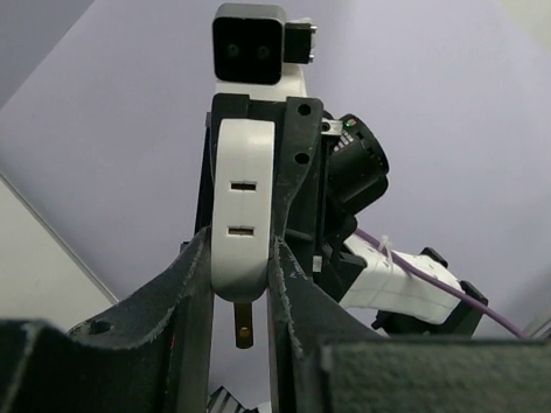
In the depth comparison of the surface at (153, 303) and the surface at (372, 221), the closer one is the surface at (153, 303).
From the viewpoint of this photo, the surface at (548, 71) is 763 millimetres away.
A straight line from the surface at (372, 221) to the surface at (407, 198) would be 72 millimetres long.
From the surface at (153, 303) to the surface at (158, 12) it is 882 millimetres.
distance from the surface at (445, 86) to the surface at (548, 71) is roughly 166 millimetres
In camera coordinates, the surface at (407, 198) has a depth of 808 millimetres.
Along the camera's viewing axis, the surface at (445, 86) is 788 millimetres out.
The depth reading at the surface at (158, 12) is 854 millimetres.
